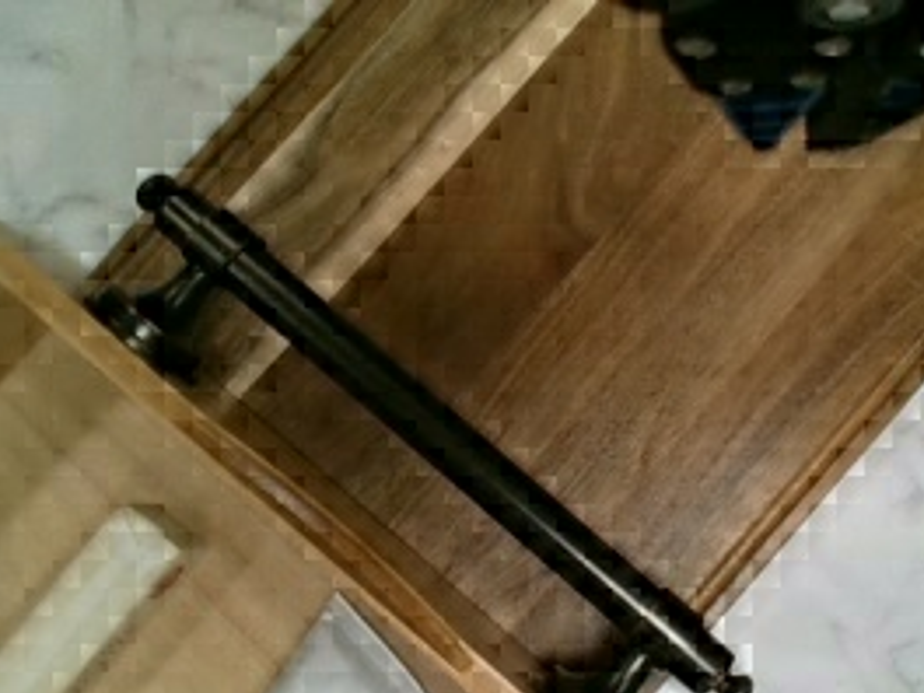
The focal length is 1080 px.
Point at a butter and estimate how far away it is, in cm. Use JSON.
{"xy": [57, 638], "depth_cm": 42.8}
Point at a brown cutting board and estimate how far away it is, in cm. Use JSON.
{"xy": [652, 330], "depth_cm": 47.7}
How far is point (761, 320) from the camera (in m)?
0.47
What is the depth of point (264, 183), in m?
0.49
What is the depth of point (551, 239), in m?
0.49
